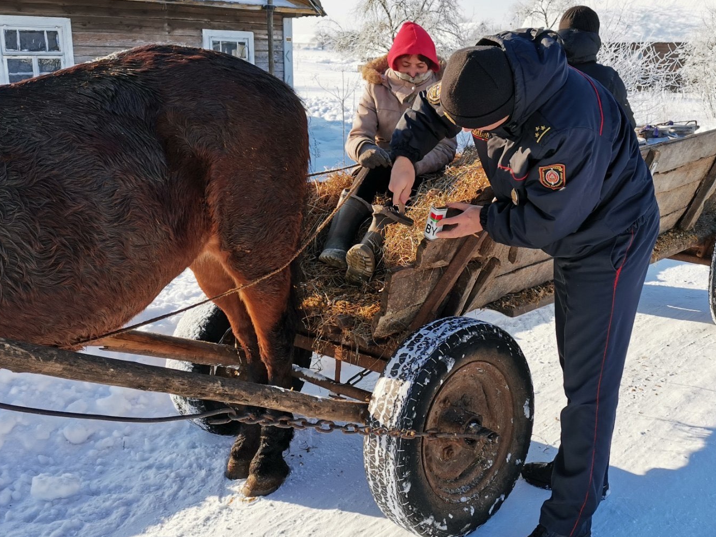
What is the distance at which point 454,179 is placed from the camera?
309cm

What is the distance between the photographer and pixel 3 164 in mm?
2142

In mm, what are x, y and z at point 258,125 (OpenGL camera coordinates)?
(-430, 625, -2730)

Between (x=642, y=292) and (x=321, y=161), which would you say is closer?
(x=642, y=292)

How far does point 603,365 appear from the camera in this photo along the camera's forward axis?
8.08 ft

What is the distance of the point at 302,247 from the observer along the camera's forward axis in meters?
2.98

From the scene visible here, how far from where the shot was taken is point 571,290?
8.15 feet

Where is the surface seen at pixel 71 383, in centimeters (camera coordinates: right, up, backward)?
(-176, -71, -388)

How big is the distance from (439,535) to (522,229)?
1.32m

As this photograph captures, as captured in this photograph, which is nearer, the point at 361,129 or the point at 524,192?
the point at 524,192

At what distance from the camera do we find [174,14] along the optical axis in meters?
9.33

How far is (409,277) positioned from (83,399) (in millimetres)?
2284

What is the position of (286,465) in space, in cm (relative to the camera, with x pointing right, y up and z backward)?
(-36, -100, -316)

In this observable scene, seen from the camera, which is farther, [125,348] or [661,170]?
[661,170]

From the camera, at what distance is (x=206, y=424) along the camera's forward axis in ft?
11.5

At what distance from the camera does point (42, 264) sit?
2.16 meters

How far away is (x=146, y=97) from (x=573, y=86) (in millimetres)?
1651

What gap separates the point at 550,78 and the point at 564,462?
5.12ft

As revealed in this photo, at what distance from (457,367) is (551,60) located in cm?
119

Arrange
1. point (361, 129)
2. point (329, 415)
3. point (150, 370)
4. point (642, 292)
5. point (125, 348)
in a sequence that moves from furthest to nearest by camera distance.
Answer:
point (642, 292)
point (361, 129)
point (125, 348)
point (329, 415)
point (150, 370)

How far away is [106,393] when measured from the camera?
374cm

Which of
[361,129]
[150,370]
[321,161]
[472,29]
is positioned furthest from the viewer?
[472,29]

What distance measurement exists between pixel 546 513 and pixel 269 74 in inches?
89.0
